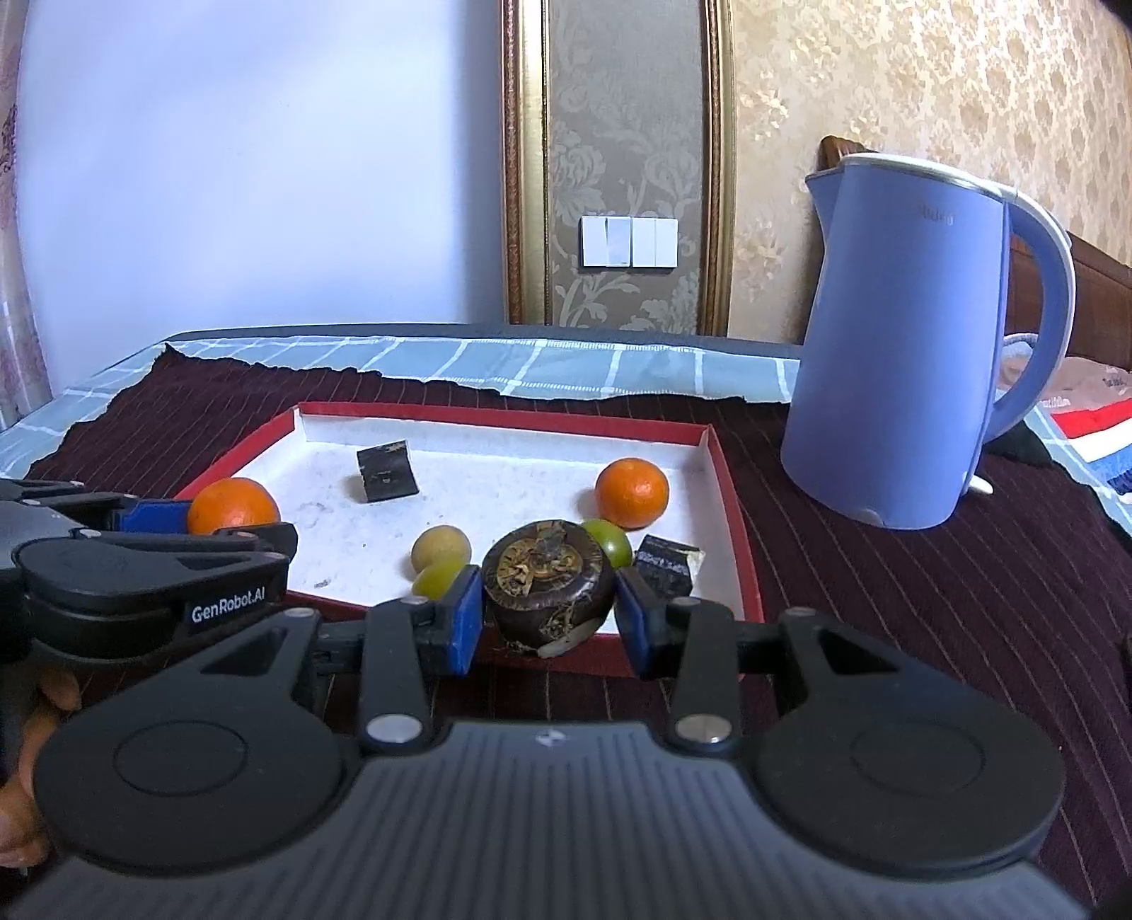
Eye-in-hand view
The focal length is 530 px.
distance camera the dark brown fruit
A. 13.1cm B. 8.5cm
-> A
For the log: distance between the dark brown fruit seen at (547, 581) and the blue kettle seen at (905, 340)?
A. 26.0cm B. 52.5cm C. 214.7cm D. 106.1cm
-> A
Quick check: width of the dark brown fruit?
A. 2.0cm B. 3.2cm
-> B
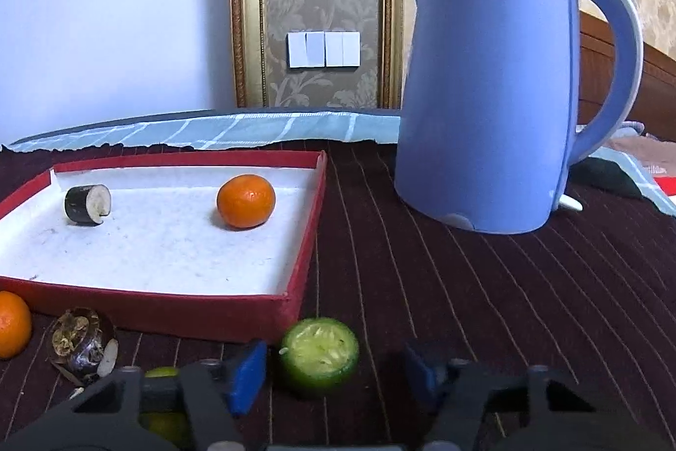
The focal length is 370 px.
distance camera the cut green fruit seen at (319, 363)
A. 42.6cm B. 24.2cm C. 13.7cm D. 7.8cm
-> C
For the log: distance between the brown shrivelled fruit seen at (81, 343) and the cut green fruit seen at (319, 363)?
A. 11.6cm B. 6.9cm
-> A
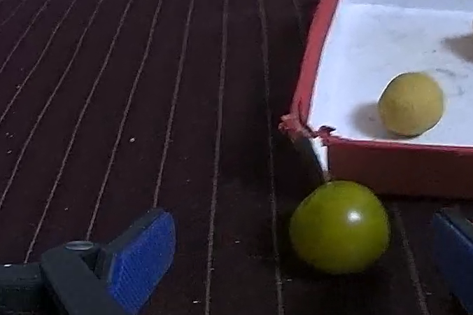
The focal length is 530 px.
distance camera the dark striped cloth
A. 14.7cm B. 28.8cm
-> B
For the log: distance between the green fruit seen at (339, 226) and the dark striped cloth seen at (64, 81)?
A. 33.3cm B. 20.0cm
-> B
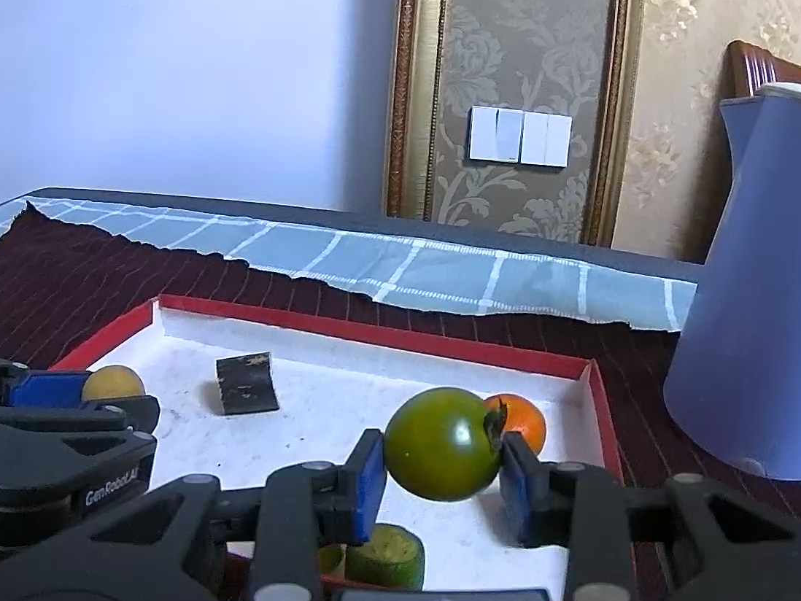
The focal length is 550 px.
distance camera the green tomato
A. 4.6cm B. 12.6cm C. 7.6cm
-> B
